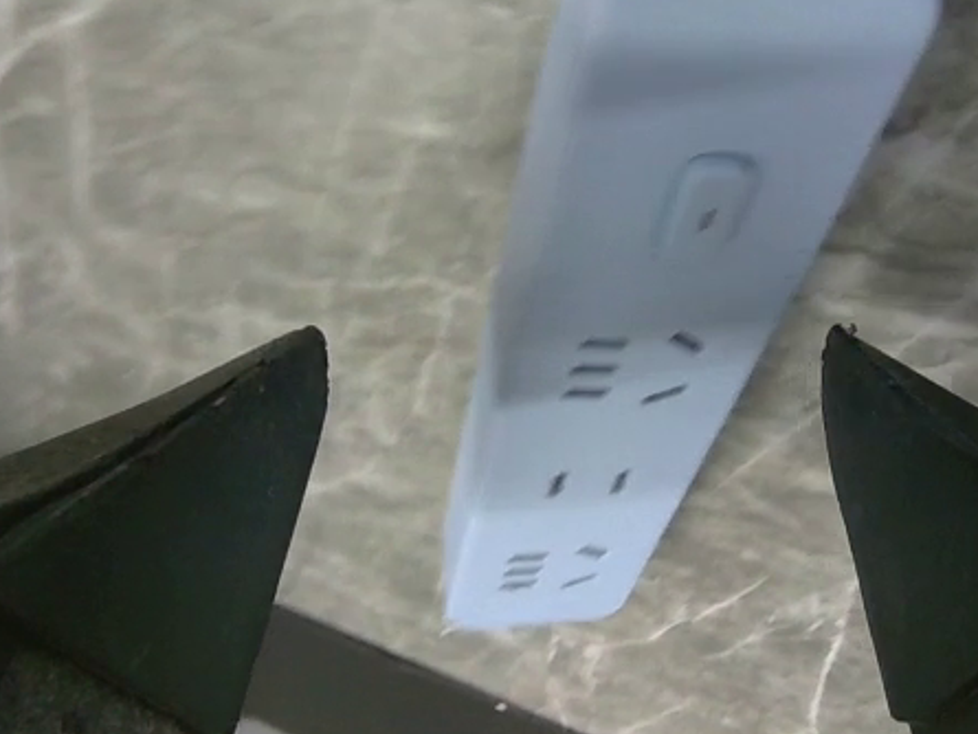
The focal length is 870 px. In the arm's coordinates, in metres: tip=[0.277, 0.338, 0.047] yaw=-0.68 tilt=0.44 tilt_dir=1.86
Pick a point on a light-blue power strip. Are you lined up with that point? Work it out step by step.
Light-blue power strip: pixel (682, 231)
Where the gripper would land: (568, 355)
Offset right in the picture ≈ 0.020 m
Offset up in the picture ≈ 0.033 m
Picture right, in the arm's axes = (cos(yaw), sin(yaw)) = (cos(-0.68), sin(-0.68)) = (0.778, -0.629)
Picture up, in the arm's axes = (-sin(yaw), cos(yaw)) = (0.629, 0.778)
Move = offset right × picture right + offset up × picture up = 0.020 × (0.778, -0.629) + 0.033 × (0.629, 0.778) = (0.036, 0.013) m
Target = tip + move = (0.277, 0.338) + (0.036, 0.013) = (0.313, 0.351) m
Distance to move = √(0.036² + 0.013²) = 0.038 m
Lined up (within 0.02 m)? 0.038 ≥ 0.02, so no
